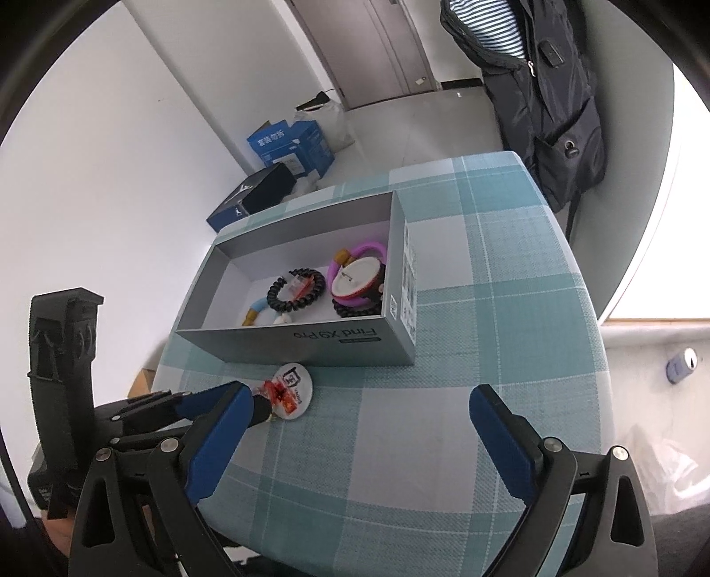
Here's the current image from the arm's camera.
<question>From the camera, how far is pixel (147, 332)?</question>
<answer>78 cm.</answer>
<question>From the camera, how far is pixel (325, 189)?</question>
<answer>33 cm.</answer>
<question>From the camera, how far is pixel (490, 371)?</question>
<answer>15 cm.</answer>
